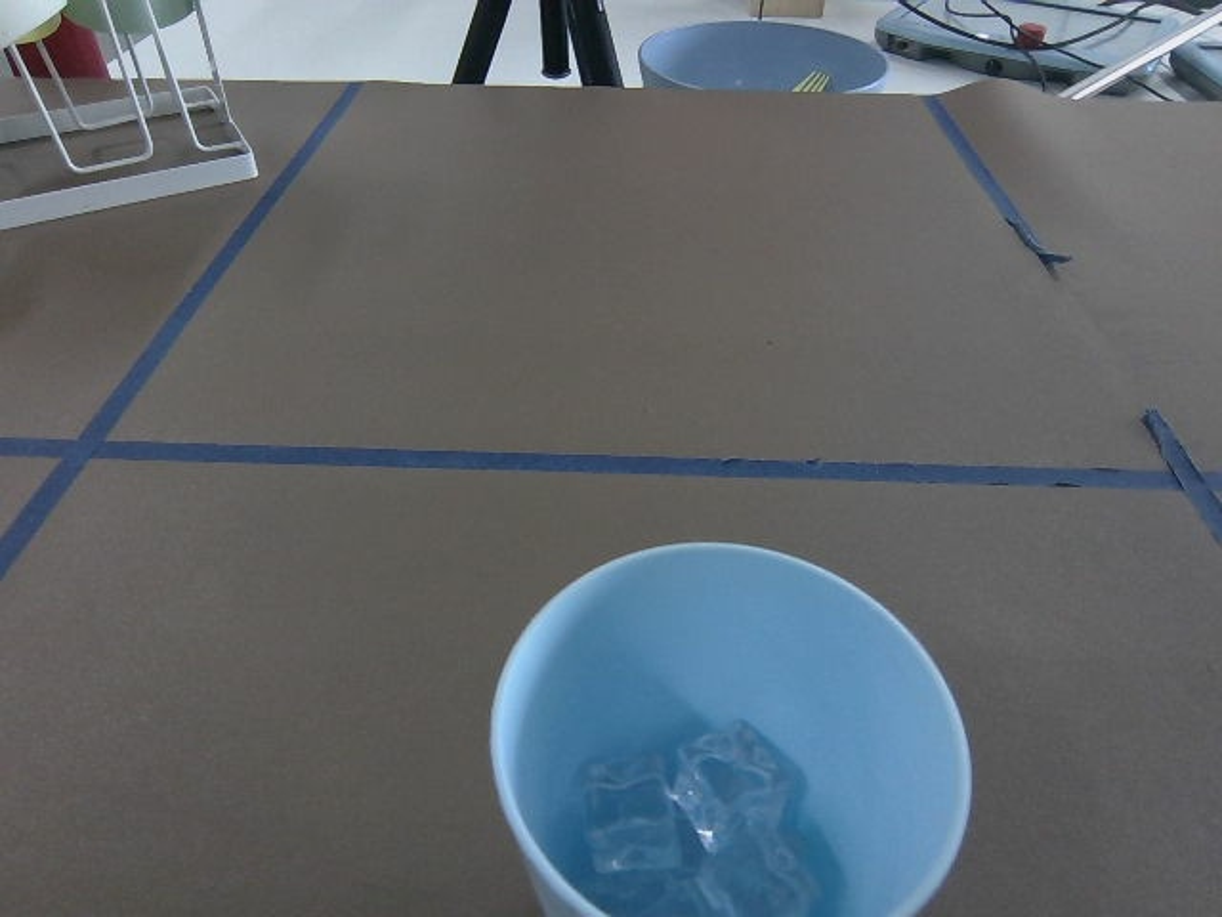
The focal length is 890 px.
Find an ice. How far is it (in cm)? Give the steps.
Position in the image: (638, 778)
Endpoints: (586, 821), (673, 810)
Size in the image = √((673 - 586)² + (821 - 810)²) = 88 px
Physical size ≈ 2.0 cm
Distance from the camera = focal length · physical size / size in the image = 890 · 2.0 / 88 = 20.2 cm
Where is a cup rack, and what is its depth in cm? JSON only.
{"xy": [104, 180], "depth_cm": 49.2}
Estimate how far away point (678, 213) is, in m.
0.476
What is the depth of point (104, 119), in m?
0.556
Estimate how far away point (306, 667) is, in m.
0.255
